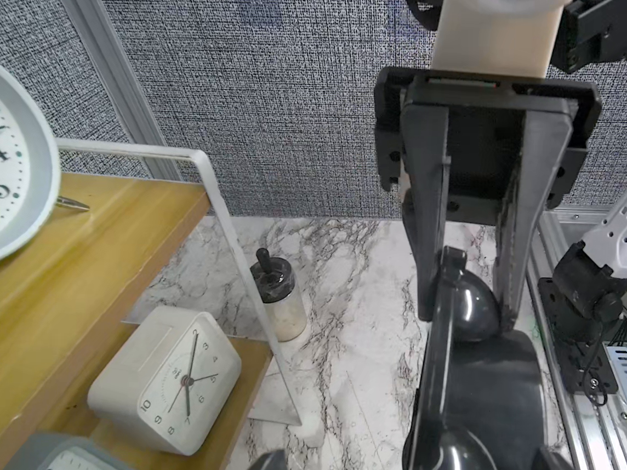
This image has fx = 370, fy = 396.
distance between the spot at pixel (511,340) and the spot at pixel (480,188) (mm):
85
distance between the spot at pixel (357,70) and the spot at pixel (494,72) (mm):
543
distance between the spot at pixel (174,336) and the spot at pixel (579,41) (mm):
325
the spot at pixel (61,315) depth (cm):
21
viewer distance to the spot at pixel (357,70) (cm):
66
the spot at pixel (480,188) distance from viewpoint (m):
0.17
